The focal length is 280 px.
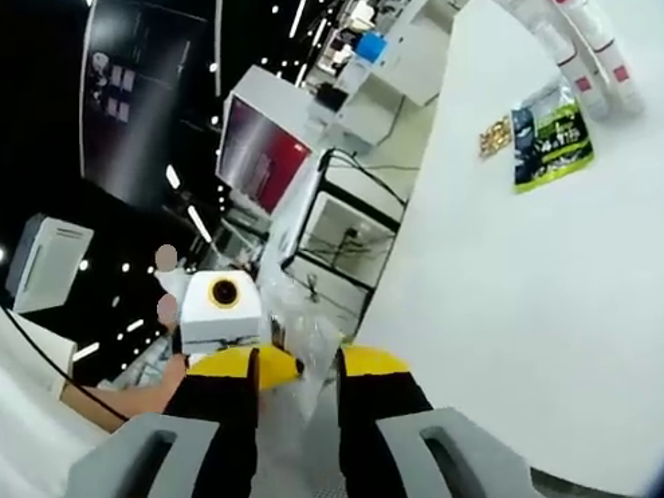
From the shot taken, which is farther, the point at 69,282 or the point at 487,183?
the point at 69,282

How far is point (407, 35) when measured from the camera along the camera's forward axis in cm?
201.6

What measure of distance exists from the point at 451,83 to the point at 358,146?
366.4 cm

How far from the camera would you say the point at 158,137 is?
1.822 feet

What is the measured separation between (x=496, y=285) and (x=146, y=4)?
769mm

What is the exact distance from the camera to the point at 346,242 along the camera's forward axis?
2318 millimetres

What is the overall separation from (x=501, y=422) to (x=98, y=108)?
3.137ft

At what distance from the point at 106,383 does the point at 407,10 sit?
7430mm

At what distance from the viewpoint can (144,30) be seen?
0.362 m

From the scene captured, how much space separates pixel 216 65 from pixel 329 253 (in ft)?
9.811

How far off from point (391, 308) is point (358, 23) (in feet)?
16.307

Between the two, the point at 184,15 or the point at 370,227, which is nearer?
the point at 184,15

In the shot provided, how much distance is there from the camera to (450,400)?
0.234 meters

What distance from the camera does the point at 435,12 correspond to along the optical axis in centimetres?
201.7

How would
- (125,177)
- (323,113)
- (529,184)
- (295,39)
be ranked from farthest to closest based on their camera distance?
(295,39) > (323,113) > (125,177) > (529,184)

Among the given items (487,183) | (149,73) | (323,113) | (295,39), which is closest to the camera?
(487,183)

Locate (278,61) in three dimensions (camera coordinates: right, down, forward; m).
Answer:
(-0.944, -3.608, 4.532)

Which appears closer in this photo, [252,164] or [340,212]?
[252,164]

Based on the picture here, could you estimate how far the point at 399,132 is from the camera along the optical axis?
3179 mm

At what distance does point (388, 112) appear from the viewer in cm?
341.1

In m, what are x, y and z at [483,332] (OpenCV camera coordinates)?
(0.152, 0.084, 0.246)

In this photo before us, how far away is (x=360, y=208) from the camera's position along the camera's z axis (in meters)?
0.810

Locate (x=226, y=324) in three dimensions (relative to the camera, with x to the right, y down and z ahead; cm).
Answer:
(-8.3, 6.2, 21.2)
